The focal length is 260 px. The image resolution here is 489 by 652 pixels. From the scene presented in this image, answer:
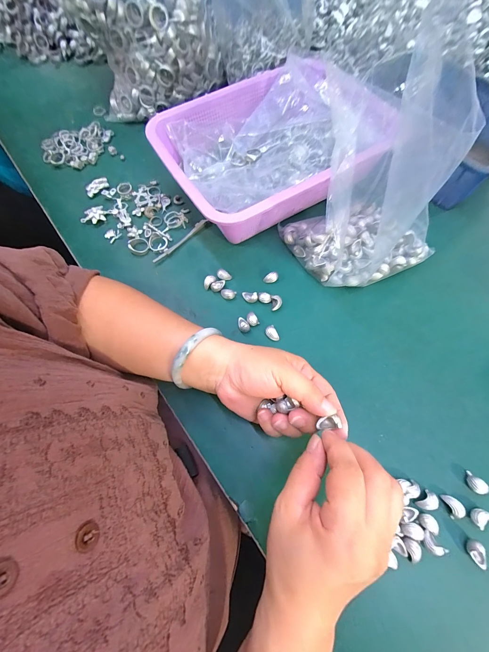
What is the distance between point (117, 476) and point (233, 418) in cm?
13.4

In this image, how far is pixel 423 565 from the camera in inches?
9.24

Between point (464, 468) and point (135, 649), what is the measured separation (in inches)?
11.88

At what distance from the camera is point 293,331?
323mm

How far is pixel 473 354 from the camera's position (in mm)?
305

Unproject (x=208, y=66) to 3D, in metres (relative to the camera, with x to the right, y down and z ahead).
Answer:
(-0.059, -0.430, 0.438)

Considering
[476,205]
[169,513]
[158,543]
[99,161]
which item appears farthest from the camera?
[99,161]

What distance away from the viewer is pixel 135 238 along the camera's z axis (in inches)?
14.69

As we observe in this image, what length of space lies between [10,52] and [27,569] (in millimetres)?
877

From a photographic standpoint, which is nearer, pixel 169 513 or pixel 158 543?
pixel 158 543

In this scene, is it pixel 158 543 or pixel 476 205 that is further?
pixel 476 205

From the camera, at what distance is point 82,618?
128mm

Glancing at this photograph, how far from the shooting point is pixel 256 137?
39.2cm

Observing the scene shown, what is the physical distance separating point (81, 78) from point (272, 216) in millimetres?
523

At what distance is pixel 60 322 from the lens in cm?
22.5

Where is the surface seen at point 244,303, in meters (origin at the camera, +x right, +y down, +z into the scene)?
(0.000, -0.029, 0.337)

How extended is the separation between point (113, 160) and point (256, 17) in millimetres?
339

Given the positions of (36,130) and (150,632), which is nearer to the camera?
(150,632)

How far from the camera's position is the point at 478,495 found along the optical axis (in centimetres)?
25.1

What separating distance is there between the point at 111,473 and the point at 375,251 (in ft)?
1.171

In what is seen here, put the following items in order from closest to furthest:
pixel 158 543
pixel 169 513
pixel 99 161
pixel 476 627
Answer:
pixel 158 543 → pixel 169 513 → pixel 476 627 → pixel 99 161

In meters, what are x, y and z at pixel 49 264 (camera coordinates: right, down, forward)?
(-0.175, -0.055, 0.236)

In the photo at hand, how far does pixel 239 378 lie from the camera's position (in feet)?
0.749
